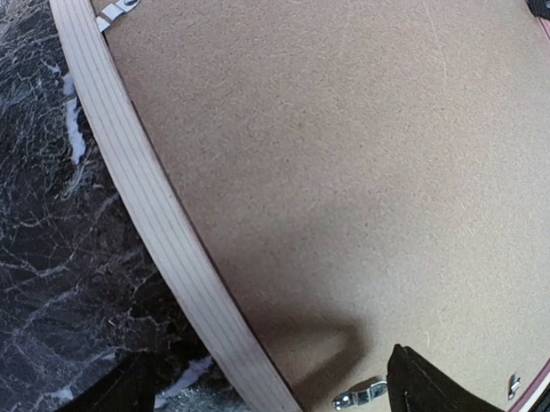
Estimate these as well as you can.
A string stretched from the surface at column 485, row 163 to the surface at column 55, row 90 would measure 0.193m.
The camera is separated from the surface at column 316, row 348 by 0.104m.
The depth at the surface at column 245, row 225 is 0.102m.
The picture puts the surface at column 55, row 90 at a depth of 0.092m.
